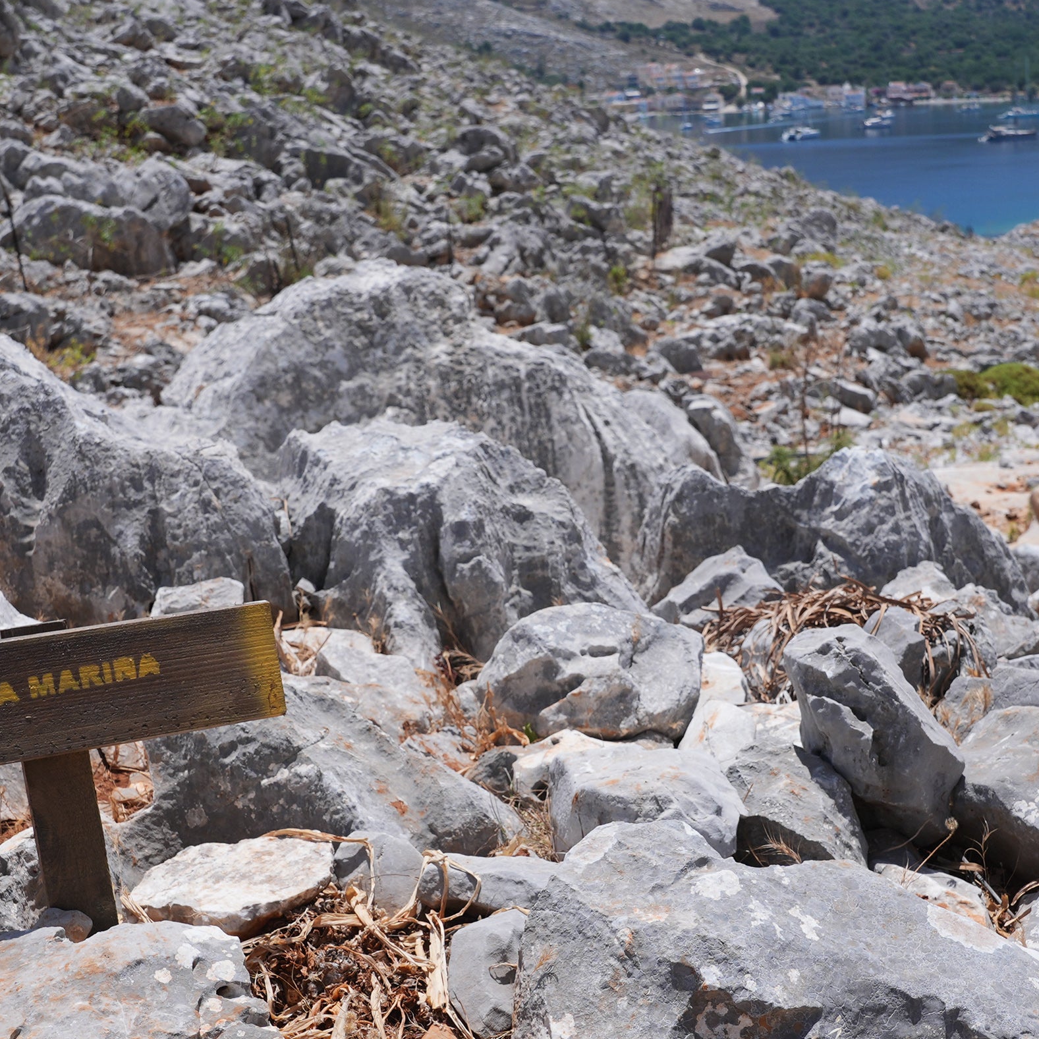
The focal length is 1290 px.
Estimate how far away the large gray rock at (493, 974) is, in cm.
315.4
